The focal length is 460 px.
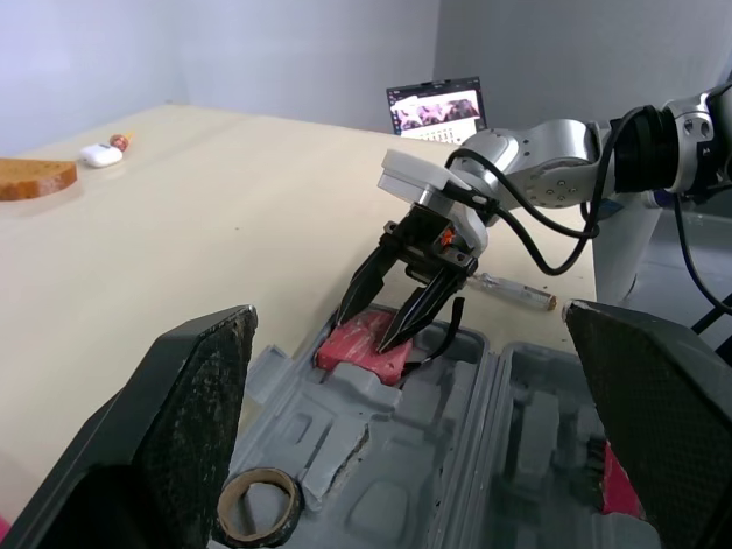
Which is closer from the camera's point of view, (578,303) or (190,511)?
(190,511)

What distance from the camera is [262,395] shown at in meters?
0.29

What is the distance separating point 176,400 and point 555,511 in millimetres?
231

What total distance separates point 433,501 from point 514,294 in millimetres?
211

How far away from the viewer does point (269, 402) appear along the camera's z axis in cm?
29.0

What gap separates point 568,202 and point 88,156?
2.149 ft

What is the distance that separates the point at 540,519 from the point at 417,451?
69mm

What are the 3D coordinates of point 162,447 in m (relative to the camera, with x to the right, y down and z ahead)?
(-0.027, 0.023, 0.061)

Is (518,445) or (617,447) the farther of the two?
(518,445)

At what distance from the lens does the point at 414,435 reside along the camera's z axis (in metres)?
0.27

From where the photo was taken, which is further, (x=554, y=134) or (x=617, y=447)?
(x=554, y=134)

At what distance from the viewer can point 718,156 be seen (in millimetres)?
297

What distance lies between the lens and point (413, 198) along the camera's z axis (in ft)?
1.00

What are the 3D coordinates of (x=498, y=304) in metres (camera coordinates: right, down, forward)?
(0.110, 0.025, 0.384)

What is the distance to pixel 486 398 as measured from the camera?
0.29 metres

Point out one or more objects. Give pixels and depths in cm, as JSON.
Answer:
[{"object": "small screwdriver", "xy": [508, 291], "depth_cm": 39.5}]

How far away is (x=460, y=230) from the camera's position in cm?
32.0

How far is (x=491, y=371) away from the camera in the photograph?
12.03 inches
